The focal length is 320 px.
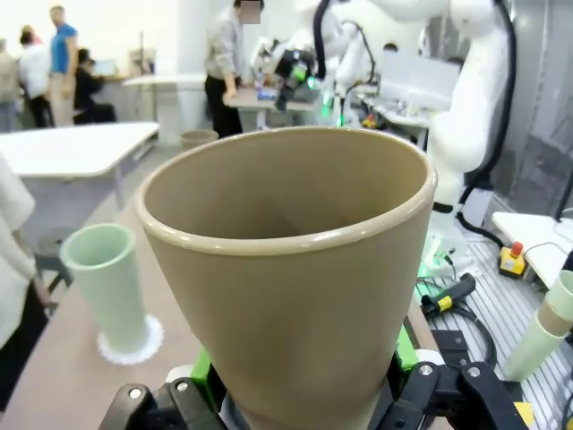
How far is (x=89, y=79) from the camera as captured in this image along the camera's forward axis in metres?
2.94

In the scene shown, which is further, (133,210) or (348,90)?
(348,90)

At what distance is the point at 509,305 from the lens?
708 millimetres

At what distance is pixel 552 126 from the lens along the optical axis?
2.52 m

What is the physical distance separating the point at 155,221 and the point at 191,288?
16 mm

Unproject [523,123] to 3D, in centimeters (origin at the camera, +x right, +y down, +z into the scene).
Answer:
(265.4, -109.3, 286.0)

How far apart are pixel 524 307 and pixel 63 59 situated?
3.56m

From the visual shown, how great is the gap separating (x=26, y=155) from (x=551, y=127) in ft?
13.90

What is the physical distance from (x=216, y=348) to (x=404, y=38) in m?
5.24

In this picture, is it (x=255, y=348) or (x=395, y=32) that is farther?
(x=395, y=32)

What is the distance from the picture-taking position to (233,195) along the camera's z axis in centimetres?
11.7

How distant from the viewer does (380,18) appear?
3.99 metres

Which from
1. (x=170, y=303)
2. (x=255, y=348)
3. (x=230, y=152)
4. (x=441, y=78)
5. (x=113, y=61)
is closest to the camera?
(x=255, y=348)

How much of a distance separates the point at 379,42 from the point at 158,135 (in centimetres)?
336.8

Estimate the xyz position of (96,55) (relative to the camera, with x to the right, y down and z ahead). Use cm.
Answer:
(-258.5, -223.1, 348.9)

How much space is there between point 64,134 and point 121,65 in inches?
130.48

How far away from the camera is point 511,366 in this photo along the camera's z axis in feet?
1.67

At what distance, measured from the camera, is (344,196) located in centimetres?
12.0

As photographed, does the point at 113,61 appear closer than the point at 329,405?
No

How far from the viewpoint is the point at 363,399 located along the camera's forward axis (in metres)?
0.10

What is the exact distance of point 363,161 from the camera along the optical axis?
108 millimetres

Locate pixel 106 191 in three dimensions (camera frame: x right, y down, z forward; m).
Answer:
(-1.548, -0.253, 2.510)

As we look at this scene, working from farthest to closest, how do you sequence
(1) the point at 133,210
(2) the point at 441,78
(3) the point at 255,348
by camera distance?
(2) the point at 441,78
(1) the point at 133,210
(3) the point at 255,348
